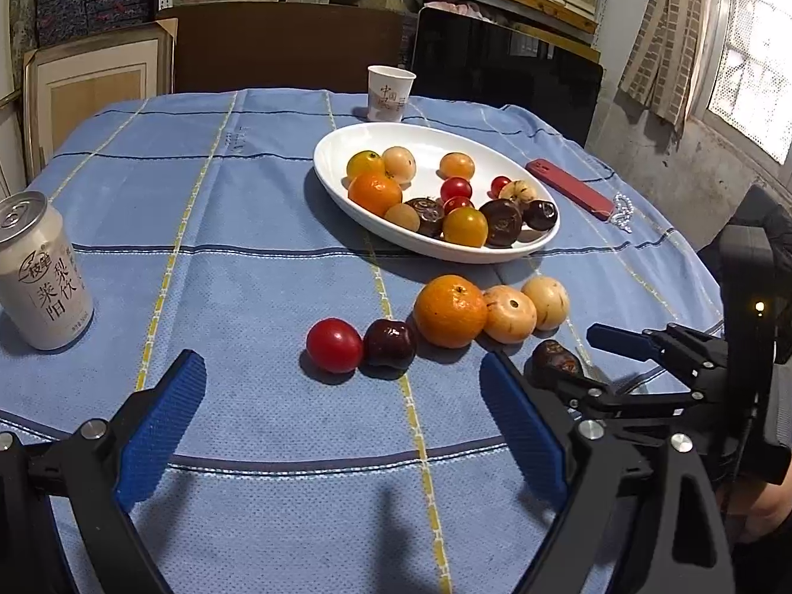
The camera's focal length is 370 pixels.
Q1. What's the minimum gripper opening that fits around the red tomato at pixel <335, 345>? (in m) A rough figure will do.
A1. 0.03 metres

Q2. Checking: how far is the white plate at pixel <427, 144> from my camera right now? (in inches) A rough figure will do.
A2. 17 inches

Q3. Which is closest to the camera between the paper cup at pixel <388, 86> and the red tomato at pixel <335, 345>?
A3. the red tomato

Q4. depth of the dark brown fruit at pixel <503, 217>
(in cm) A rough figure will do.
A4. 29 centimetres

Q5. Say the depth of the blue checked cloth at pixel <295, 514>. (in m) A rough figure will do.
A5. 0.14 metres

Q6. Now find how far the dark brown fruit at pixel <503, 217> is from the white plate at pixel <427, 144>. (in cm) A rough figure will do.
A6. 19 centimetres

